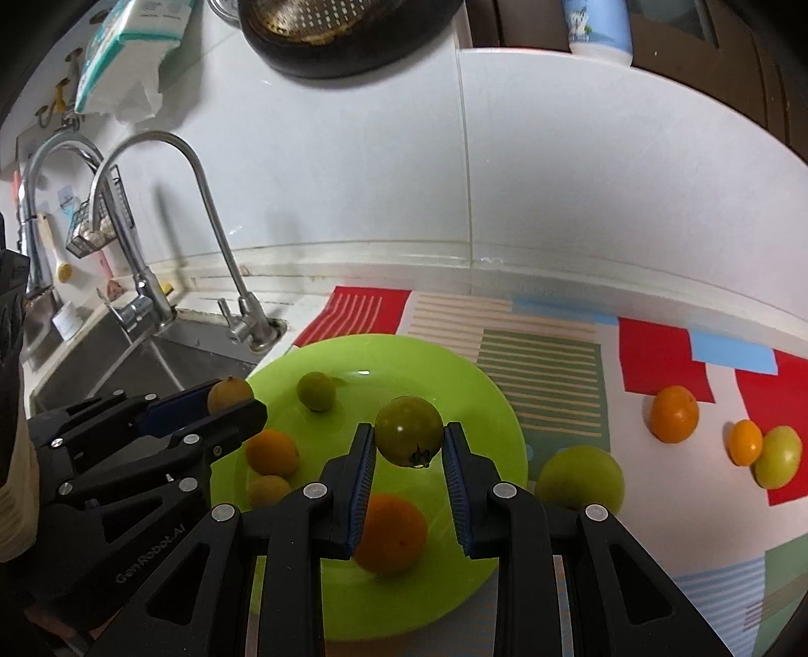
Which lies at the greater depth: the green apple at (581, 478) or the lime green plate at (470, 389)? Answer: The lime green plate.
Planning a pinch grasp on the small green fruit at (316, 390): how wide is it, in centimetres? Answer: 2.8 cm.
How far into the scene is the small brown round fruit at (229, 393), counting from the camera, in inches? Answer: 5.6 in.
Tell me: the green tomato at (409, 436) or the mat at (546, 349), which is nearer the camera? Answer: The green tomato.
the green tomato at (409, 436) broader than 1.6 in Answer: No.
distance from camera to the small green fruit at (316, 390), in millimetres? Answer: 208 mm.
